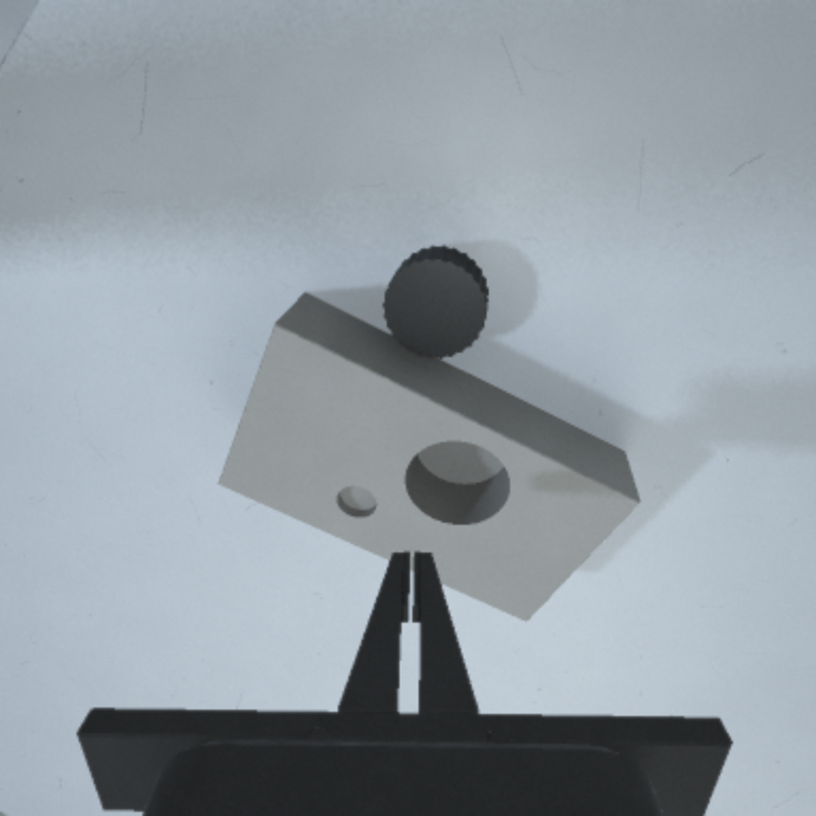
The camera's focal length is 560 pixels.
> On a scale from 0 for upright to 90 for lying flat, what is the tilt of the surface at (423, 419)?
~90°
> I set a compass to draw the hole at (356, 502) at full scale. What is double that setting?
~1.5 cm
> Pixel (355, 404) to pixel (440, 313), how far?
~4.1 cm
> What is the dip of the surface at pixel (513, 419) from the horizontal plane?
~90°
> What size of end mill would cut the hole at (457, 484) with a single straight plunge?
~3.8 cm
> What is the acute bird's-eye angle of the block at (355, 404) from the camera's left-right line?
~25°
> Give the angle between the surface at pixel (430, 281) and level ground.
~0°
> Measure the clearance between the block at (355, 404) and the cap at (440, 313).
~0.5 cm
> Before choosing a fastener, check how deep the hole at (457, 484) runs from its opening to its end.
~2.5 cm
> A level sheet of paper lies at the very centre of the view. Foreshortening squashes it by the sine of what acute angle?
~58°
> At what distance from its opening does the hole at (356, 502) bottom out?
~0.5 cm
